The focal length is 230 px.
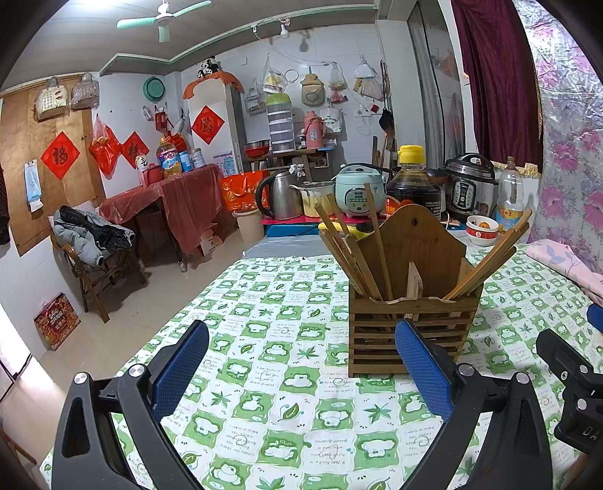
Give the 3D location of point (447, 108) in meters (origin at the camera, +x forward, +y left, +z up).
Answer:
(1.592, -1.420, 1.450)

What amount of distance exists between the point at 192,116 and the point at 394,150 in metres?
2.19

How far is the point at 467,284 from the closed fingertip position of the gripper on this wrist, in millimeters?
162

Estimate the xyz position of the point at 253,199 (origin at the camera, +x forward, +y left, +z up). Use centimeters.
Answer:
(199.7, 44.2, 51.4)

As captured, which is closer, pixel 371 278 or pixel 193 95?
pixel 371 278

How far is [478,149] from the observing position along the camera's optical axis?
0.79 m

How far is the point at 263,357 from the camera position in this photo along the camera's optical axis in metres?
0.31

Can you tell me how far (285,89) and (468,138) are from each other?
191.3 centimetres

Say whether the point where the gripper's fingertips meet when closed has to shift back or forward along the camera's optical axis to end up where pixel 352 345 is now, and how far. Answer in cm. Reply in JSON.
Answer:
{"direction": "forward", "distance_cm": 11.2}

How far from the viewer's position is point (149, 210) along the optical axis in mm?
1431

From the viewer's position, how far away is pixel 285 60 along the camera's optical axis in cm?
184.1

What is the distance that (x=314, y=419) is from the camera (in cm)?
20.7

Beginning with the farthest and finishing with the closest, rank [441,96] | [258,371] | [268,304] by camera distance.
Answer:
[441,96] → [268,304] → [258,371]

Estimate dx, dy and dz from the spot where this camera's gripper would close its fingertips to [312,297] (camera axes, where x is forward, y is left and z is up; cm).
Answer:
(31.0, -2.0, -4.4)

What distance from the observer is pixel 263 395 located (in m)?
0.24

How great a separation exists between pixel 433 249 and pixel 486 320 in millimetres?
207

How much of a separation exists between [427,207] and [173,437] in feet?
1.31

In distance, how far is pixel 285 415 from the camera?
0.702 ft

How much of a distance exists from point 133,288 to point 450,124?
3.28m

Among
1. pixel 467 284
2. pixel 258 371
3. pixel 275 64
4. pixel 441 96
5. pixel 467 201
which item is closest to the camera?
pixel 467 284

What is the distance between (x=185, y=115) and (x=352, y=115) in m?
2.04

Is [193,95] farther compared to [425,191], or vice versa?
[193,95]

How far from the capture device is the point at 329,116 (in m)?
2.00

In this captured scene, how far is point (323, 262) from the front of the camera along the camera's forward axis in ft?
1.95

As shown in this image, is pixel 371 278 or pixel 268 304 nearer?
pixel 371 278

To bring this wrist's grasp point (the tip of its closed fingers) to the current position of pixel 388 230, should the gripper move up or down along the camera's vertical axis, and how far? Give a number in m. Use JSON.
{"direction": "up", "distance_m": 0.065}

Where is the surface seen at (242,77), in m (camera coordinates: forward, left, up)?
(2.005, 0.686, 2.047)
